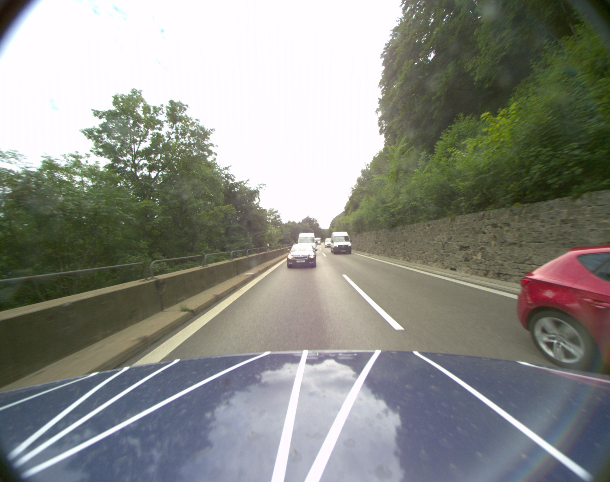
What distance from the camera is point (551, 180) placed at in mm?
5738

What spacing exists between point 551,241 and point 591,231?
0.80m

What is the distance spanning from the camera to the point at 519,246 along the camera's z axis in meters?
6.45

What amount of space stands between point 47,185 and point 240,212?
29.5 metres

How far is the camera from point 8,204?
6.55 m

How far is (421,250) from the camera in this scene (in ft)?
39.4

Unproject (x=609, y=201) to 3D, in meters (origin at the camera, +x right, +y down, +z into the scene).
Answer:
(6.62, -0.92, 4.67)

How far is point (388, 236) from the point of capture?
17.8m

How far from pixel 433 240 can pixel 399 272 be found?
258 centimetres

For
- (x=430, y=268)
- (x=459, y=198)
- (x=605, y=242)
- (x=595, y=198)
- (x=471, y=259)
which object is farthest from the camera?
(x=430, y=268)

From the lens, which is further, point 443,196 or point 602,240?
point 443,196

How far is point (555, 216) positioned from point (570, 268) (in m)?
4.93

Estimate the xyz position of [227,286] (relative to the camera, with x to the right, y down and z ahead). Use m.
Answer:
(-2.92, 1.60, 8.00)

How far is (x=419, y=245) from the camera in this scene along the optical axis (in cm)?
1237

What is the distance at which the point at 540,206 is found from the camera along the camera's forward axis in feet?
22.3

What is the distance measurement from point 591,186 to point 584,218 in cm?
112

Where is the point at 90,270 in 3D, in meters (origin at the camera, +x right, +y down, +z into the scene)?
(-10.67, 1.32, 10.61)

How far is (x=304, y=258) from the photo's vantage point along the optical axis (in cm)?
1243

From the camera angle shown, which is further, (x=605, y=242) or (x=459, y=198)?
(x=459, y=198)

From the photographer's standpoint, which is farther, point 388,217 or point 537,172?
point 388,217

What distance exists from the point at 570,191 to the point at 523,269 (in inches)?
223

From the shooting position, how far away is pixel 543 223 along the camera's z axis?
5.92 meters

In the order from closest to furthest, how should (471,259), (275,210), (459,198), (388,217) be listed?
1. (471,259)
2. (459,198)
3. (388,217)
4. (275,210)
